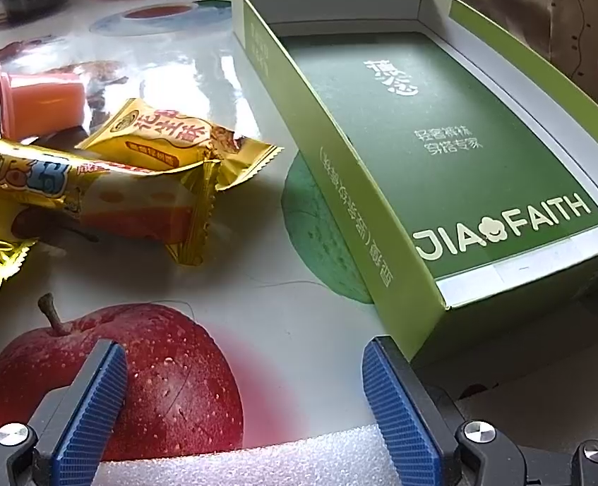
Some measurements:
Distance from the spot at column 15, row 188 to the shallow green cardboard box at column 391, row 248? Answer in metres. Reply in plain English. The Euclidean distance from the shallow green cardboard box at column 391, row 248 to the spot at column 15, row 188 measures 0.133 metres.
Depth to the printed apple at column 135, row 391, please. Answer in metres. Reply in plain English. The camera's distance to the printed apple at column 135, row 391 comes out to 0.114 metres.
